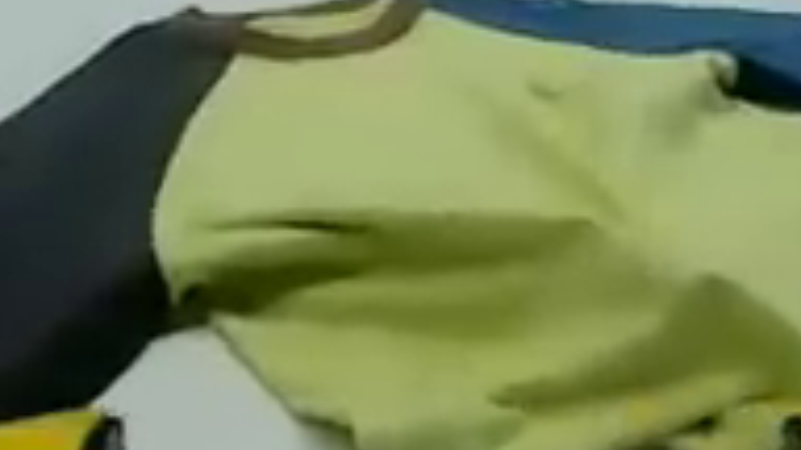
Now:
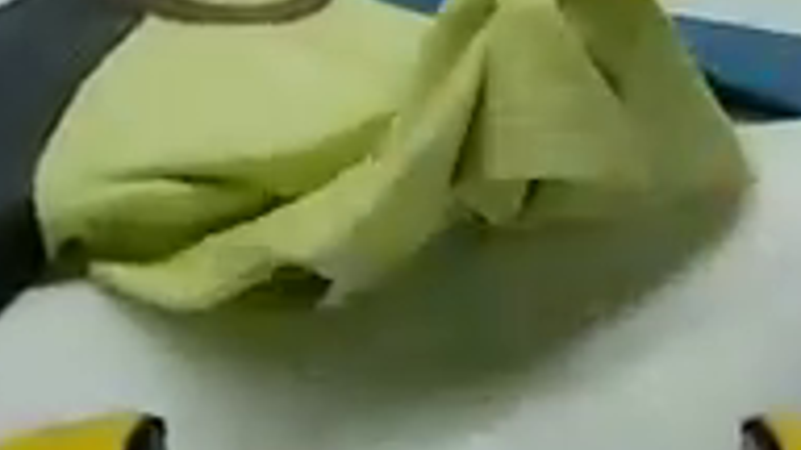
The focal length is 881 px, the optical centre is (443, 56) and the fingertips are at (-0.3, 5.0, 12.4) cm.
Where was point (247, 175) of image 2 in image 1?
[352, 212]
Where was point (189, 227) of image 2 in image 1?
[301, 269]
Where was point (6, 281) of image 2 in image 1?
[135, 332]
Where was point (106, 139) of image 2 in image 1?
[212, 186]
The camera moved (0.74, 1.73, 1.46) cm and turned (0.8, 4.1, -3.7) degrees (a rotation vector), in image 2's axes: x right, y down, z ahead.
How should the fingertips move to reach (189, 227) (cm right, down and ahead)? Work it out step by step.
Match in image 1: (301, 269)
Lens distortion: small
With the camera's turn undone = (301, 269) rotated by (-0.8, -4.1, 3.7) degrees = (221, 273)
Shift in y = 273 - 227 = 46 px
Pixels from centre = 273 - 56 = 217 px
Depth = (focal length * move down - pixels from centre * move ahead) / shift = (881 * 1.73 - 217 * 1.46) / 46 = (1524.13 - 316.82) / 46 = 1207.31 / 46 = 26.2 cm
Right of the camera: about -7.9 cm
Down from the camera: about 5.3 cm
From the fingertips = (right, down, depth) - fingertips = (-7.9, 5.3, 26.2) - (-0.3, 5.0, 12.4) = (-7.6, 0.3, 13.8) cm
If I closed now, would that point be between the fingertips? no
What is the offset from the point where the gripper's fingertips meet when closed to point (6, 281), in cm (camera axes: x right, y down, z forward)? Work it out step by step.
Match in image 1: (135, 332)
Lens distortion: large, but it mostly cancels out here
With the camera's turn undone = (135, 332) rotated by (-0.8, -4.1, 3.7) degrees = (42, 331)
Shift in y = 331 - 281 = 50 px
Pixels from centre = 331 - 56 = 275 px
Depth = (focal length * move down - pixels from centre * move ahead) / shift = (881 * 1.73 - 275 * 1.46) / 50 = (1524.13 - 401.5) / 50 = 1122.63 / 50 = 22.5 cm
Right of the camera: about -12.6 cm
Down from the camera: about 6.5 cm
From the fingertips = (right, down, depth) - fingertips = (-12.6, 6.5, 22.5) - (-0.3, 5.0, 12.4) = (-12.3, 1.5, 10.1) cm
If I closed now, would that point be between the fingertips? no
